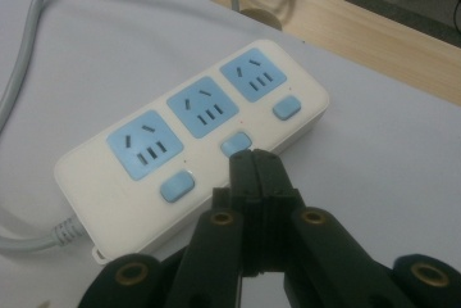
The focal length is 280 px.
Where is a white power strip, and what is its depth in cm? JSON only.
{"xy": [140, 176], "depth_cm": 15.3}
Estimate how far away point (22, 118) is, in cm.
19.3
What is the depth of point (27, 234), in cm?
16.5
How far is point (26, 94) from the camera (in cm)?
20.0
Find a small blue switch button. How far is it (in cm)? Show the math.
Pixel: (177, 185)
Endpoints: (163, 196), (191, 176)
Apparent span = √((191 - 163)² + (196 - 176)²) = 34 px
Real span ≈ 1.8 cm
Depth = focal length × real span / apparent span = 280 × 1.8 / 34 = 14.8 cm
